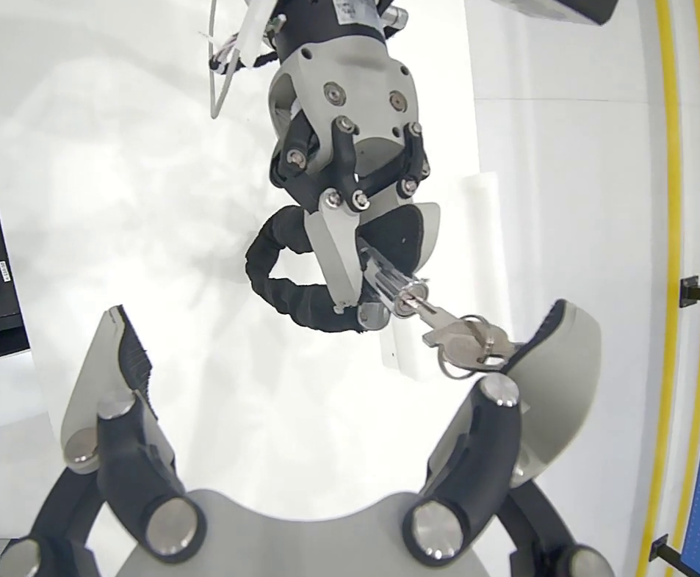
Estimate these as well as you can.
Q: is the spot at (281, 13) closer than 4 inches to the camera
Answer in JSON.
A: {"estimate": false}
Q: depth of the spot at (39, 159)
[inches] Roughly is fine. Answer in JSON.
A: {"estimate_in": 13}
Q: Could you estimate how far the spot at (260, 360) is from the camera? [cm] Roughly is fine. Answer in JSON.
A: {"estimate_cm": 45}
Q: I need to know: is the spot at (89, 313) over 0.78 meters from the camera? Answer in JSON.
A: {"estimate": false}
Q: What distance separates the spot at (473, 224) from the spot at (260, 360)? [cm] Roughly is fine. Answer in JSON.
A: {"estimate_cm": 35}
